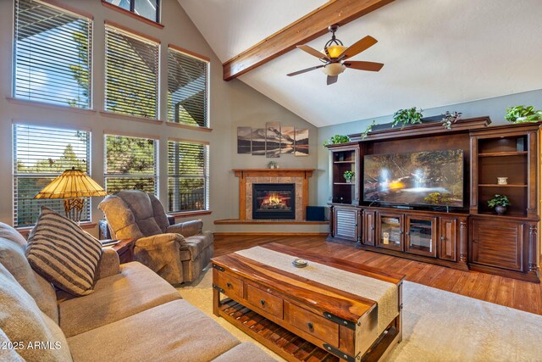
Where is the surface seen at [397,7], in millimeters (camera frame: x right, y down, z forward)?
(1515, -2077, 2883)

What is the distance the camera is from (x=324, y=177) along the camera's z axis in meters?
5.77

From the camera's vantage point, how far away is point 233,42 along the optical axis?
4.61 meters

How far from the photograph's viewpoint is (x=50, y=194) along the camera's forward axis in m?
2.13

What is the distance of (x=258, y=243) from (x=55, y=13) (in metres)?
4.73

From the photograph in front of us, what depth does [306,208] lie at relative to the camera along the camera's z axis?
18.2 feet

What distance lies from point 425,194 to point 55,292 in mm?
4568

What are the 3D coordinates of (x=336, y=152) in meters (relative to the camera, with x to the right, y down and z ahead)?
(1.41, -0.62, 5.18)

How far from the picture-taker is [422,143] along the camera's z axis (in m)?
4.23

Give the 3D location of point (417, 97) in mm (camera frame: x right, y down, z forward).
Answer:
(2508, -1417, 4113)

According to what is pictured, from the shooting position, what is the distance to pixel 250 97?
18.5 feet

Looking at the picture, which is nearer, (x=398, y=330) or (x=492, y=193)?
(x=398, y=330)

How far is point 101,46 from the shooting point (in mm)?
3727

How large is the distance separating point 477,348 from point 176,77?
215 inches

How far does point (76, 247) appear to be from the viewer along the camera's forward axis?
65.5 inches

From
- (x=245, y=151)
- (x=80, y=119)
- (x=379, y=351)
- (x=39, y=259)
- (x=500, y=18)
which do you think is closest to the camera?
(x=39, y=259)

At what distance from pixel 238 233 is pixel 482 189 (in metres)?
4.37

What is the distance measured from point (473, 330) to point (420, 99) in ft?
11.5

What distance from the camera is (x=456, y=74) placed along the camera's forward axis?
11.3ft

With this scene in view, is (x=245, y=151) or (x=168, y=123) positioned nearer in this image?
(x=168, y=123)

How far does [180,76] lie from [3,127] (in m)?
2.70

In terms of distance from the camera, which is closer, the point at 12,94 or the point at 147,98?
the point at 12,94

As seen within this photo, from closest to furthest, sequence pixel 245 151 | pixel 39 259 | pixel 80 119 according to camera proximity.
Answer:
pixel 39 259
pixel 80 119
pixel 245 151
